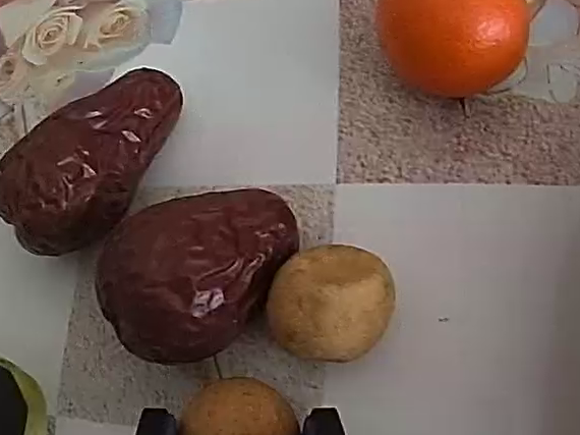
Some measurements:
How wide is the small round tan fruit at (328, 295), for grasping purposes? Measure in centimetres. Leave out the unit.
2.5
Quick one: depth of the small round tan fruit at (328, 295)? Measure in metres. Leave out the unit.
0.117
